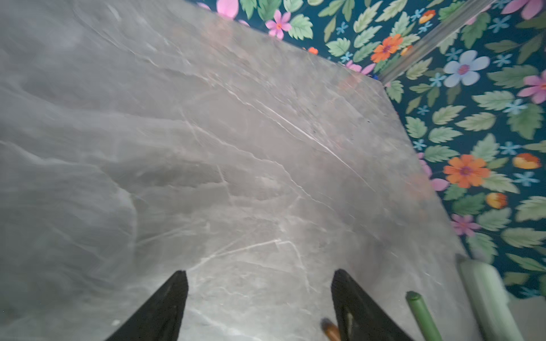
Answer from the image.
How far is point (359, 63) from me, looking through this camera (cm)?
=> 61.0
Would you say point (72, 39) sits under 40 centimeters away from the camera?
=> Yep.
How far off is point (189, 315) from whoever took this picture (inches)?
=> 2.9
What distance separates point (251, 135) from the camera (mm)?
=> 285
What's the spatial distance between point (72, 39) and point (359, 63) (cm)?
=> 68.2
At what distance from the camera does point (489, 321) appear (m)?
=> 0.390
